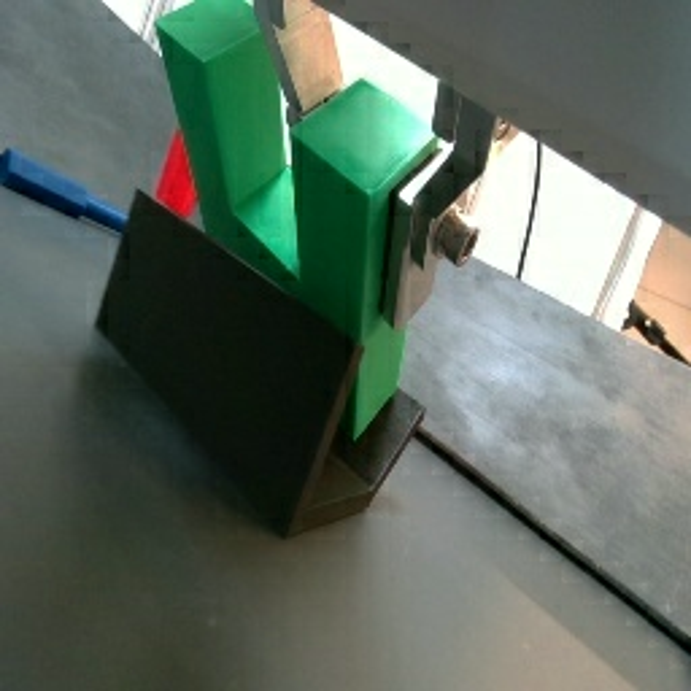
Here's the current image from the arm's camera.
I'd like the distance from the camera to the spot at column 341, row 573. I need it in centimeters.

12.6 cm

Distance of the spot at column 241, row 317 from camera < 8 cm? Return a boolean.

false

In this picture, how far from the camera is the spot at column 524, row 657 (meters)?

0.143 m

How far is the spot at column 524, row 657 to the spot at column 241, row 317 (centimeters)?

13.0 cm

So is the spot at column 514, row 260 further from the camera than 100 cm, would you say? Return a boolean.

false

